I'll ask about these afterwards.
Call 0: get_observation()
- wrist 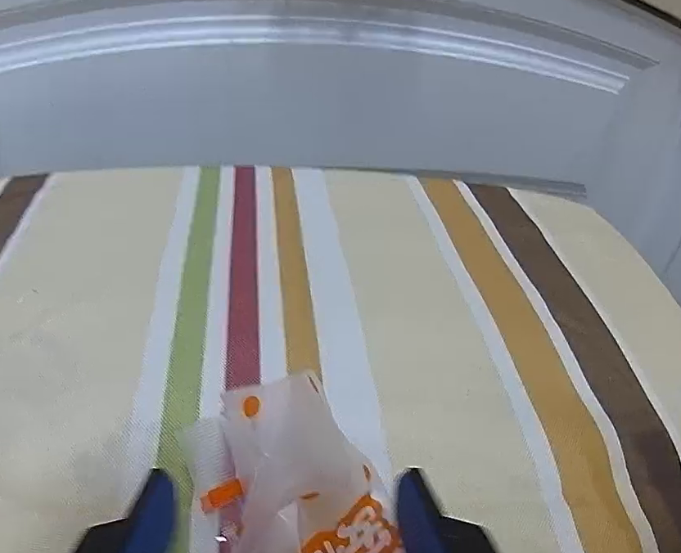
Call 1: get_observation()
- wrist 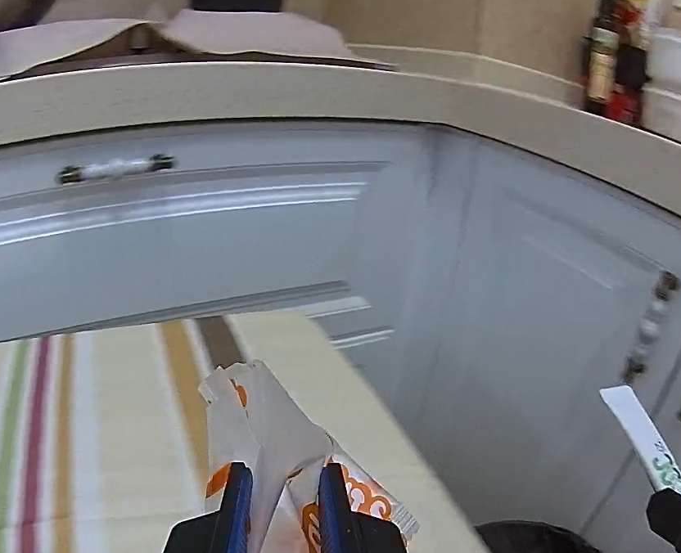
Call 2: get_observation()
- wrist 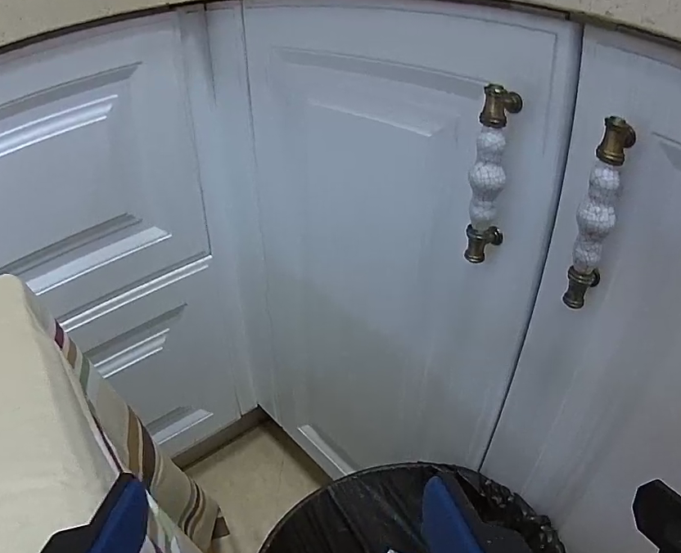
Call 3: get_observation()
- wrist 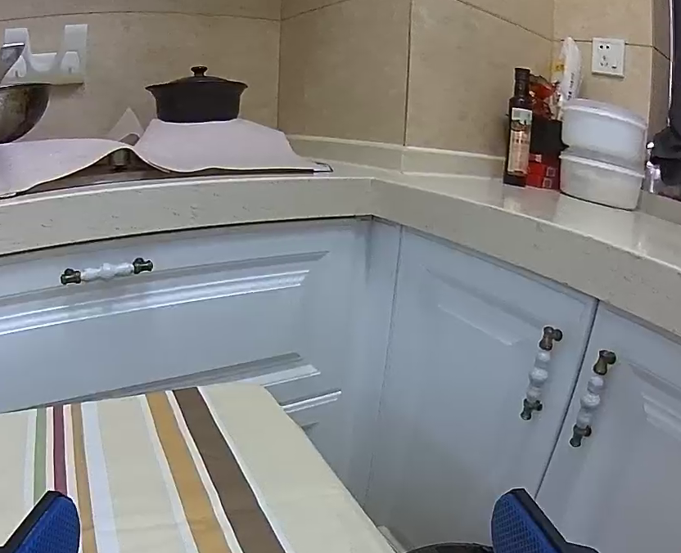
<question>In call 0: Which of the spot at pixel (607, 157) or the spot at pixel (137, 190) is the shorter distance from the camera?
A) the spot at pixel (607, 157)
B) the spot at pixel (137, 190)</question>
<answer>B</answer>
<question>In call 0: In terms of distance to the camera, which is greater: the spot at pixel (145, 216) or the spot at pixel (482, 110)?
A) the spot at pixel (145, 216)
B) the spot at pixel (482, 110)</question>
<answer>B</answer>
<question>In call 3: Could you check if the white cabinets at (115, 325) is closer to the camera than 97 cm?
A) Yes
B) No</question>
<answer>A</answer>
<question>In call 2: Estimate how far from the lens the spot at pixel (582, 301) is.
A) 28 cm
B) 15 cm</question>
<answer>A</answer>
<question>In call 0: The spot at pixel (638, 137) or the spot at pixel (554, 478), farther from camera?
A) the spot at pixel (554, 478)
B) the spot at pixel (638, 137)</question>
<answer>B</answer>
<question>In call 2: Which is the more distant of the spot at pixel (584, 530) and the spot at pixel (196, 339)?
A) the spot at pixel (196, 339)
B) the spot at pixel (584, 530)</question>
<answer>A</answer>
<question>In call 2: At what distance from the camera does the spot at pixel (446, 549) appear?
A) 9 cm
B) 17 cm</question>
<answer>A</answer>
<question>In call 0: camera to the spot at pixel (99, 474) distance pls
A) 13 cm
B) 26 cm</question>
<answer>A</answer>
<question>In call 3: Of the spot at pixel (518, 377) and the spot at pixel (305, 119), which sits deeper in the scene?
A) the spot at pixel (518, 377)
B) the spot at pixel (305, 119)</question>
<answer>B</answer>
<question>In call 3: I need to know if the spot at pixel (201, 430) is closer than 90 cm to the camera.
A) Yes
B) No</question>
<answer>A</answer>
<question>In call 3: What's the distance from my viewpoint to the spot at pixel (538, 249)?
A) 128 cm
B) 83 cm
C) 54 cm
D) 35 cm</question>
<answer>C</answer>
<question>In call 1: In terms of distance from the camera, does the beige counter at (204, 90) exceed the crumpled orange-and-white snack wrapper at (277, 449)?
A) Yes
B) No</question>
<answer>A</answer>
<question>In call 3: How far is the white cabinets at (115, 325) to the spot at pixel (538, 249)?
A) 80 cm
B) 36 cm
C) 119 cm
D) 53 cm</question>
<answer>D</answer>
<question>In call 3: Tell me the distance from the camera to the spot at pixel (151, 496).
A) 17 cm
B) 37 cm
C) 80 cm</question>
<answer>B</answer>
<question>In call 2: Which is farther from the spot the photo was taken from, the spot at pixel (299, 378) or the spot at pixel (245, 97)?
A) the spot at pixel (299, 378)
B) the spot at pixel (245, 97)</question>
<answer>A</answer>
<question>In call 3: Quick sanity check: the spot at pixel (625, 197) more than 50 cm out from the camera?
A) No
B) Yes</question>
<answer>B</answer>
